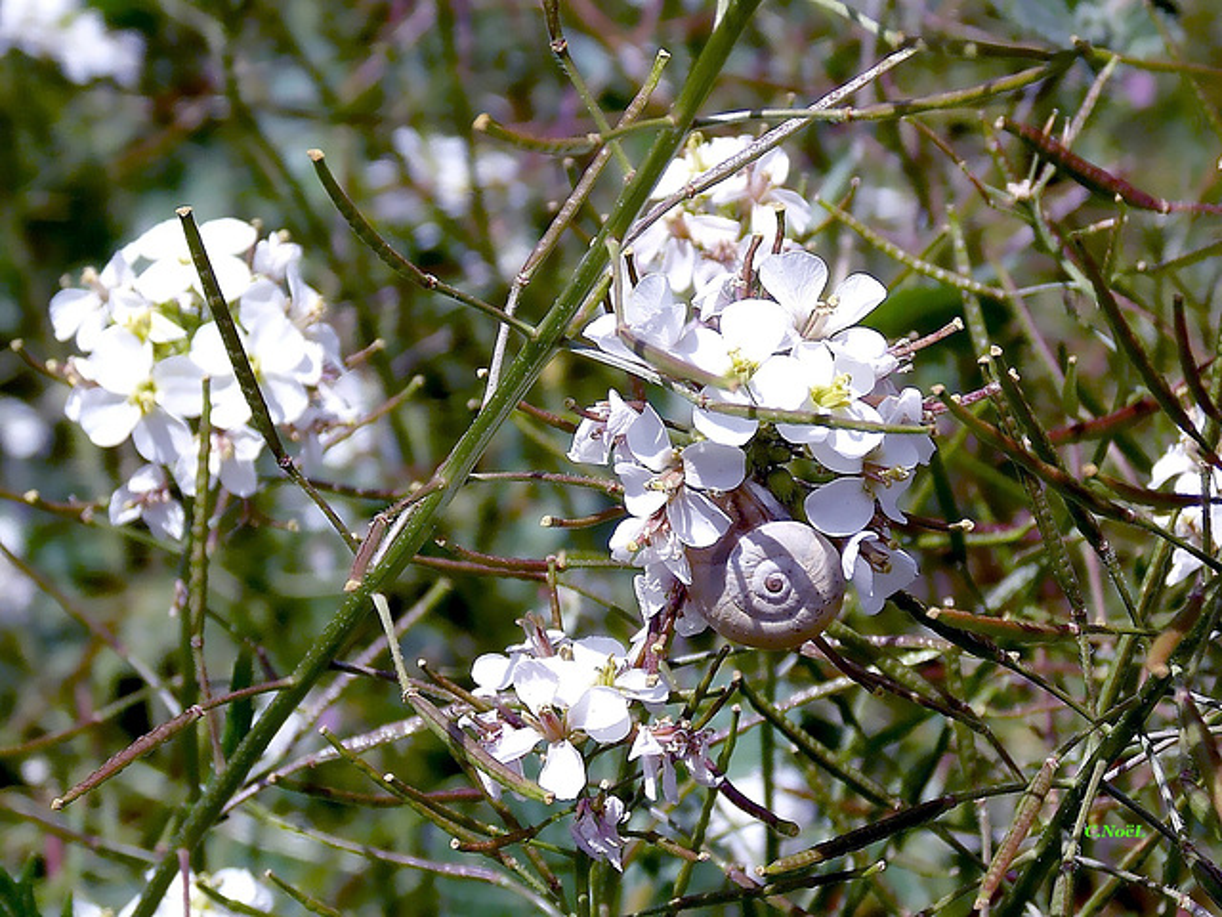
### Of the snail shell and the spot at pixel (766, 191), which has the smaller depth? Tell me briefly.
Should be the snail shell.

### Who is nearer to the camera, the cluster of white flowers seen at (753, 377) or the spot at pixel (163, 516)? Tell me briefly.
The cluster of white flowers seen at (753, 377), it seems.

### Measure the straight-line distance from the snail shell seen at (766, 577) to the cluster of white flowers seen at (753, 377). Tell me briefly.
roughly 20 mm

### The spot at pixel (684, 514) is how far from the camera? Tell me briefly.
197 mm.

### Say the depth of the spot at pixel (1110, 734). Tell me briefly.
About 203 mm.

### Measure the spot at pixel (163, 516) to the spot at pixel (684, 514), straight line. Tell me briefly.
Straight line: 88 mm.

